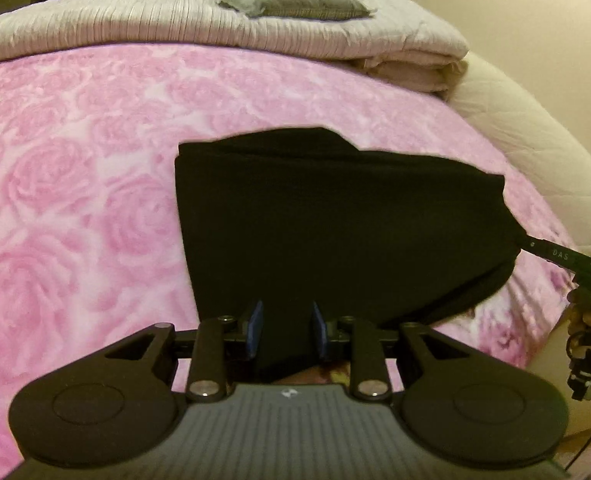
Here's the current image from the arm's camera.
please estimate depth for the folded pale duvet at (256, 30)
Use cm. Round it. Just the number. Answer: 59
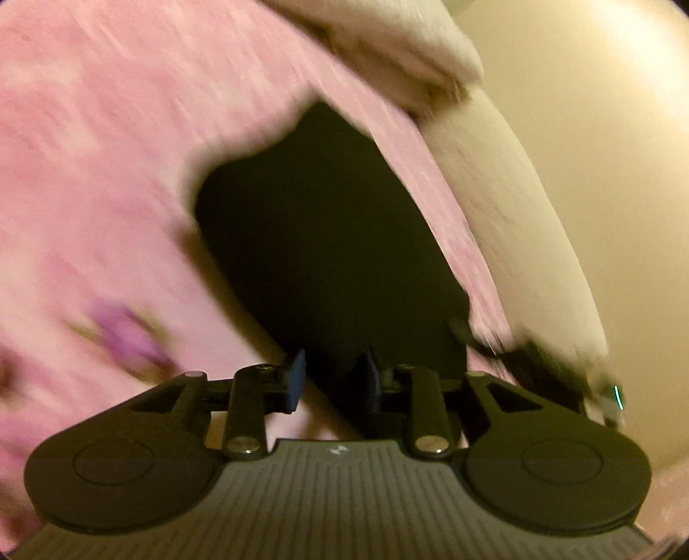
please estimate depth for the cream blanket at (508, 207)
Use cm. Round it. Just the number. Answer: 78
